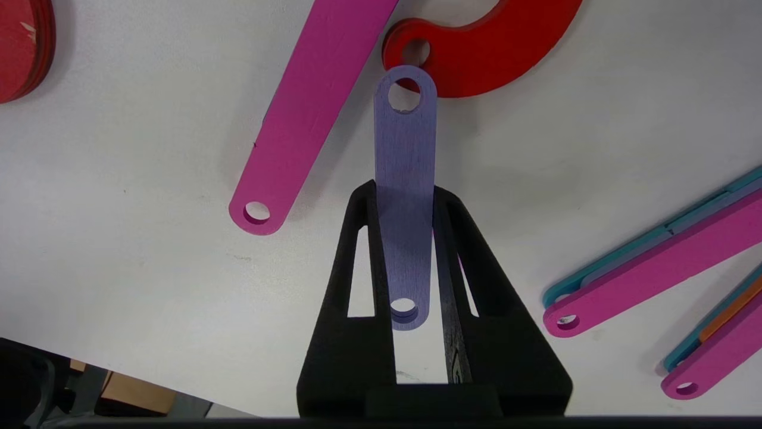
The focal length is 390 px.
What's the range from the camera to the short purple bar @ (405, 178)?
4.5 inches.
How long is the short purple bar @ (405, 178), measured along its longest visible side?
3.5 inches.
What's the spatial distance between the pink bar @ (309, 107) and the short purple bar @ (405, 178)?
1.4 inches.
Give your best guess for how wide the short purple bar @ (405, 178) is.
0.7 inches.
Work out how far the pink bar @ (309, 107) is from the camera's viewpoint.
4.6 inches.
